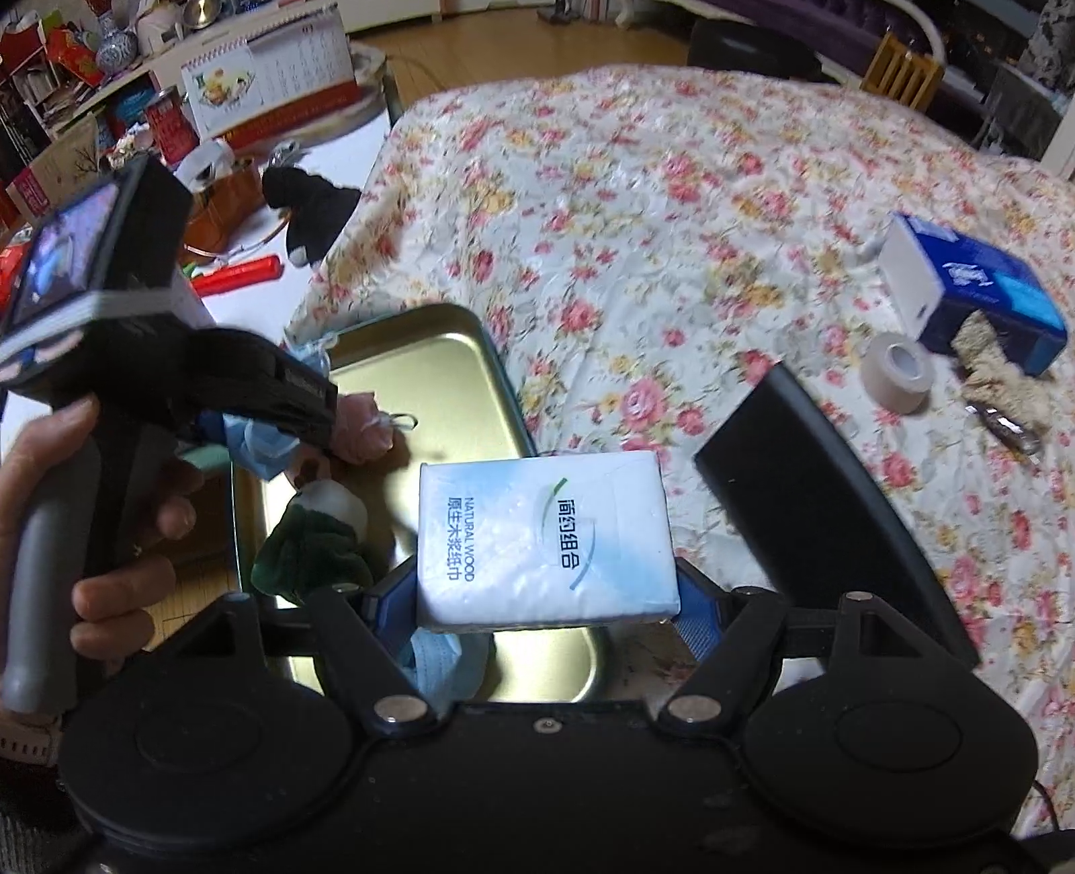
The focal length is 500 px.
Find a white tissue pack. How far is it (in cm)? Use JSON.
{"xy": [543, 538], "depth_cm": 12.1}
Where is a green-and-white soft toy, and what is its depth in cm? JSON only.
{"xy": [316, 544], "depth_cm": 24.7}
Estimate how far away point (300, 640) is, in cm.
7.9
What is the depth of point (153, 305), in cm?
11.7
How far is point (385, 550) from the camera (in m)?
0.295
